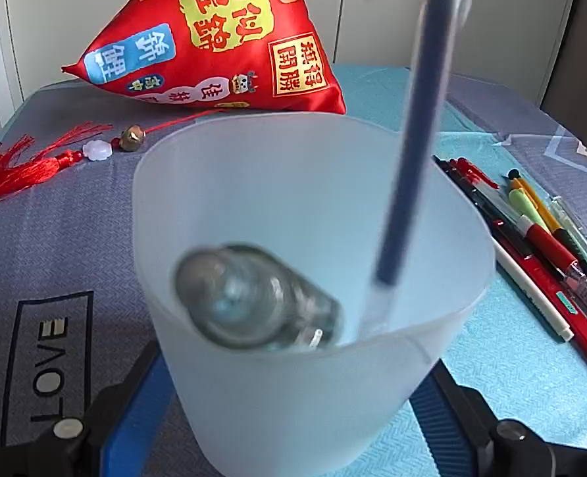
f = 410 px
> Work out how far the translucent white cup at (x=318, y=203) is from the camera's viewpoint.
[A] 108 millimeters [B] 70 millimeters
A
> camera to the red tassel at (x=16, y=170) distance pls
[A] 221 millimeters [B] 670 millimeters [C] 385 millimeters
A
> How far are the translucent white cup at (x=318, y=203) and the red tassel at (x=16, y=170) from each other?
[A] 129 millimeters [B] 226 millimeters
B
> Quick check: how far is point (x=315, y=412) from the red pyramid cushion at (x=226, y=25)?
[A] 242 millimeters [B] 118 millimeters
A
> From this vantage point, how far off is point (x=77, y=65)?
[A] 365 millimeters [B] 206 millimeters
B
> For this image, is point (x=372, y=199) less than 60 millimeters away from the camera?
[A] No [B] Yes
A
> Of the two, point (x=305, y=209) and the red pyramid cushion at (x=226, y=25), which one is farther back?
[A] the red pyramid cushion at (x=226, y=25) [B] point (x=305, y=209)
A
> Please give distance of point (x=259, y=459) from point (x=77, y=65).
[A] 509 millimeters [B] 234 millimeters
B
